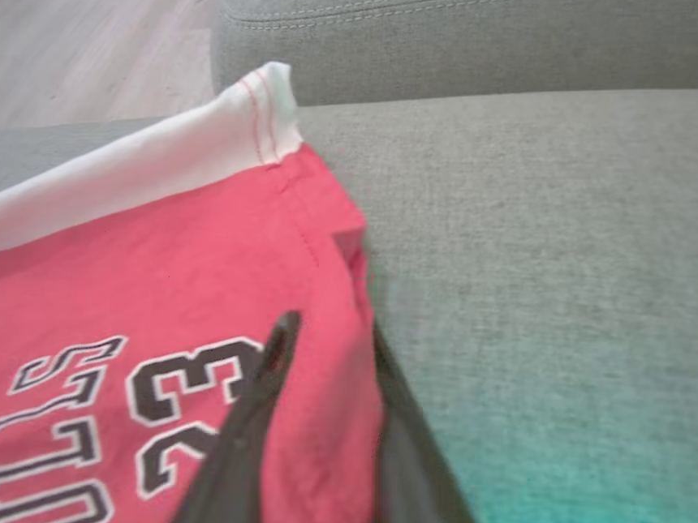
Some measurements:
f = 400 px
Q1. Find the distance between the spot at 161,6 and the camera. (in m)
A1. About 1.077m

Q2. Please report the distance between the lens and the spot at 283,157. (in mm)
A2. About 139mm

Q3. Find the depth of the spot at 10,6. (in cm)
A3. About 131.7cm

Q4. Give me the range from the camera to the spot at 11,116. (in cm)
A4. About 93.2cm

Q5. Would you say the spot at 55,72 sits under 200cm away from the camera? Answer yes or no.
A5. Yes

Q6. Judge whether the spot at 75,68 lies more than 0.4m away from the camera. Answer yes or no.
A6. Yes

